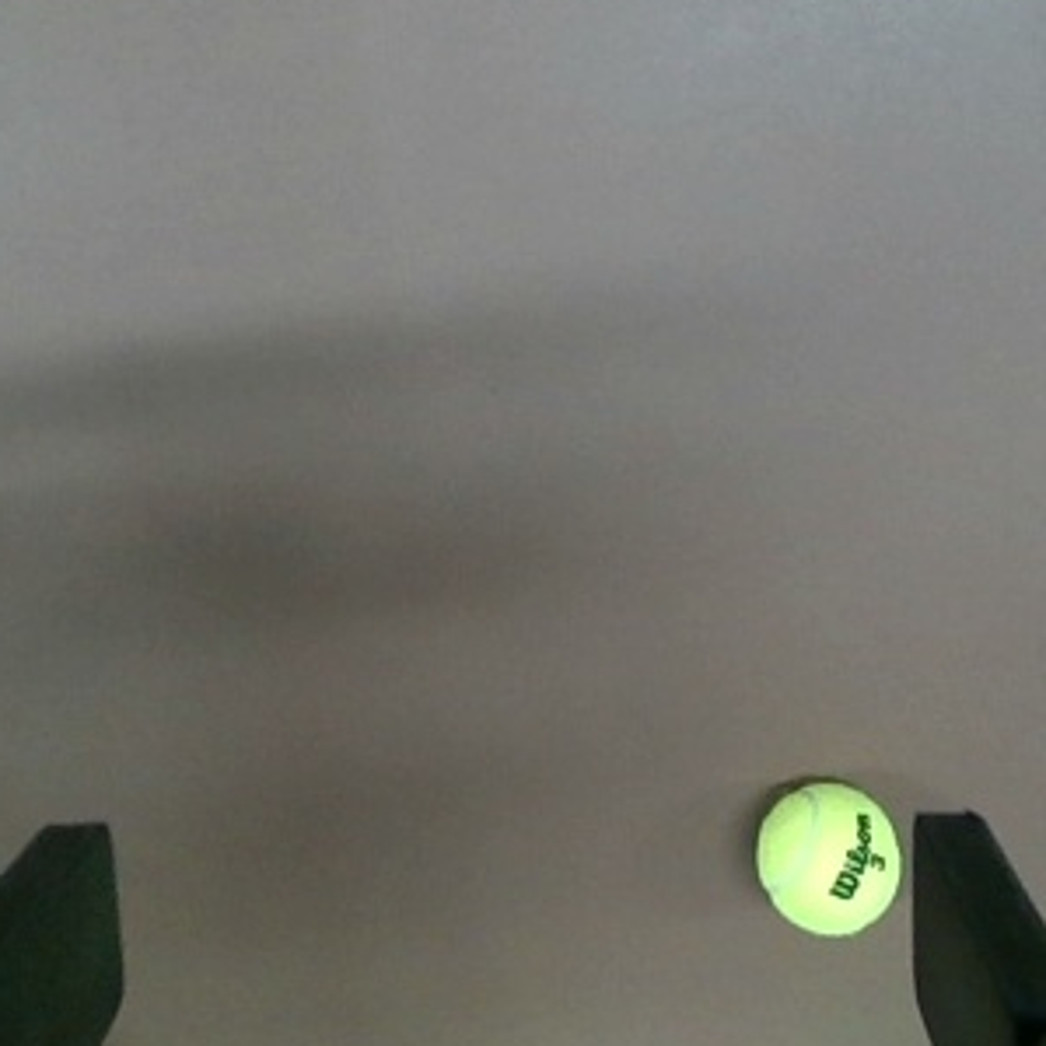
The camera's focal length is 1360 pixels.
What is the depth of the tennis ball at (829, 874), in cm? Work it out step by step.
Actual size: about 6.9 cm
Edge pixels: (829, 781), (829, 935)
Size in the image = 935 - 781 = 154 px
Distance = focal length * actual size / size in the image = 1360 * 6.9 / 154 = 60.9 cm
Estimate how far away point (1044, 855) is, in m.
0.680
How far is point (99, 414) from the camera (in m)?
0.661
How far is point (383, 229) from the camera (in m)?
0.638
